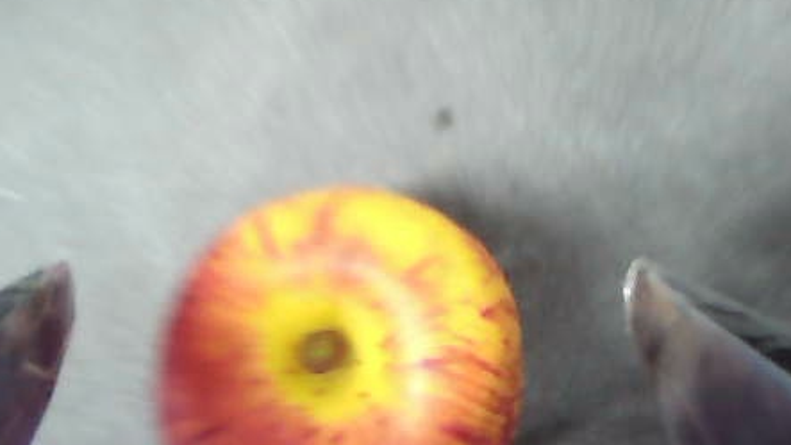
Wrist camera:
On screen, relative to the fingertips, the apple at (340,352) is lower.
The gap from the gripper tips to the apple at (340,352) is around 12 mm.
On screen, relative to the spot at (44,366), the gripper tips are higher.
